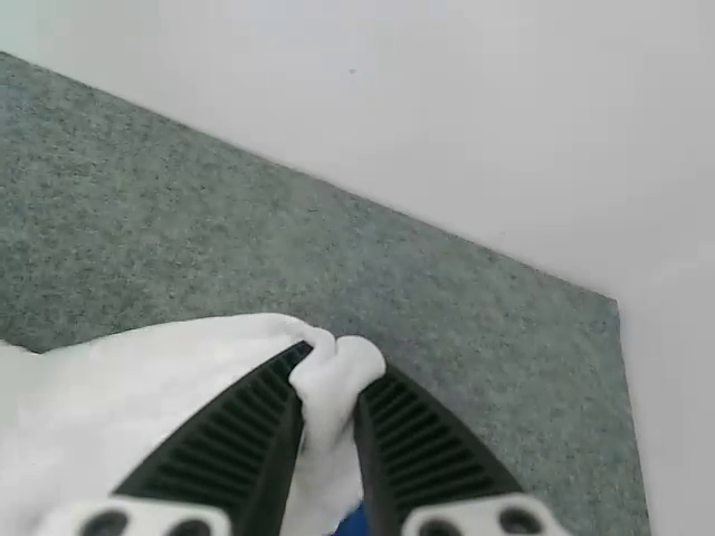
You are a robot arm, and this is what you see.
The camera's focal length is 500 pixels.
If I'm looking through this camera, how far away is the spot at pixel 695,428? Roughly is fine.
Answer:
50 centimetres
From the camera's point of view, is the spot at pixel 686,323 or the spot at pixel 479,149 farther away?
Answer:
The spot at pixel 686,323
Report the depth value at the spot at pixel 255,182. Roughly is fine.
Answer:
48 centimetres
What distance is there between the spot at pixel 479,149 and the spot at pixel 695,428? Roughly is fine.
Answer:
35 centimetres
